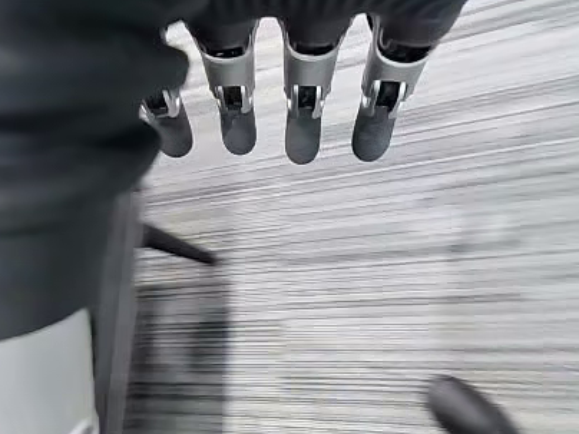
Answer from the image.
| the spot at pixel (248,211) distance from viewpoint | 0.71m |
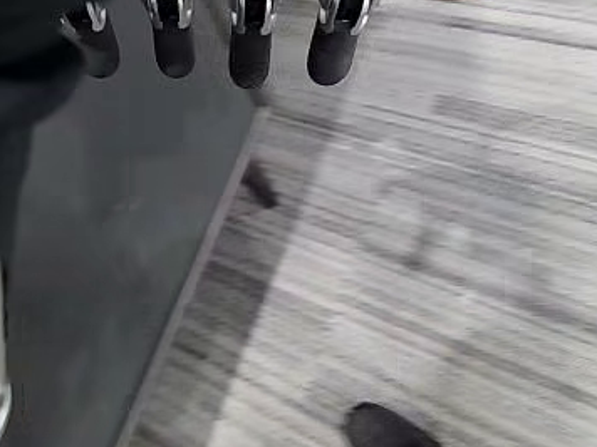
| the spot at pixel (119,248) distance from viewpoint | 0.37m |
